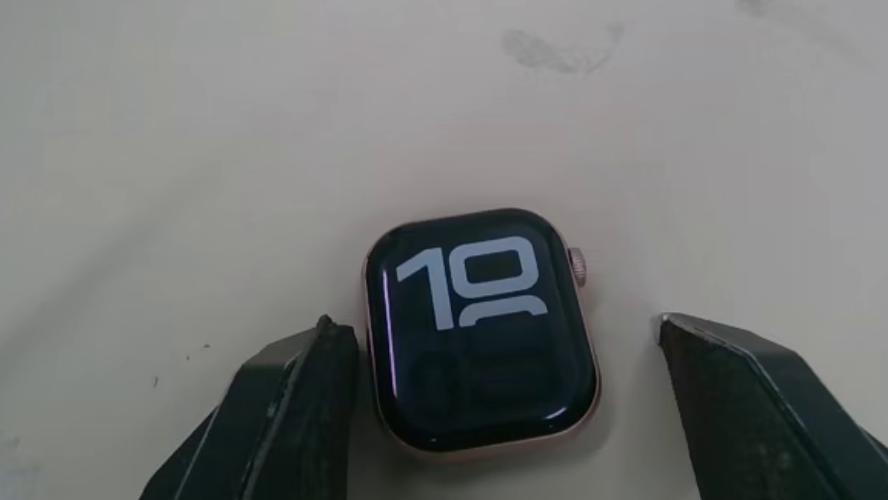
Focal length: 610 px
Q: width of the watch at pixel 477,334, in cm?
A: 3.3
